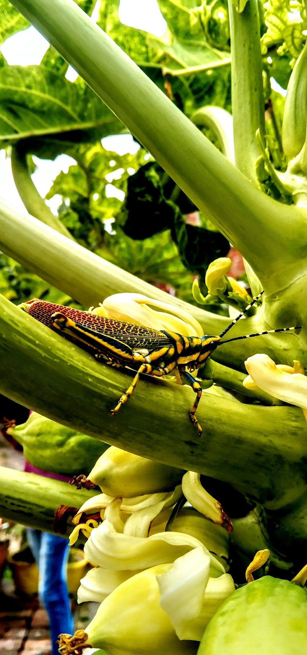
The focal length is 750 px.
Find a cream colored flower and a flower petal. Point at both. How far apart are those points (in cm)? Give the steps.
Cream colored flower: pixel (148, 314), depth ≈ 21.9 cm
Flower petal: pixel (141, 549), depth ≈ 21.0 cm
Difference in the image plane ≈ 6.6 cm
Depth difference = 21.9 - 21.0 = 0.9 cm
Total distance = √(difference in the image plane² + depth difference²) = √(6.6² + 0.9²) = 6.7 cm
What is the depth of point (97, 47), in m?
0.24
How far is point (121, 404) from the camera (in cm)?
18.9
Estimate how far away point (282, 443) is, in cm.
21.9
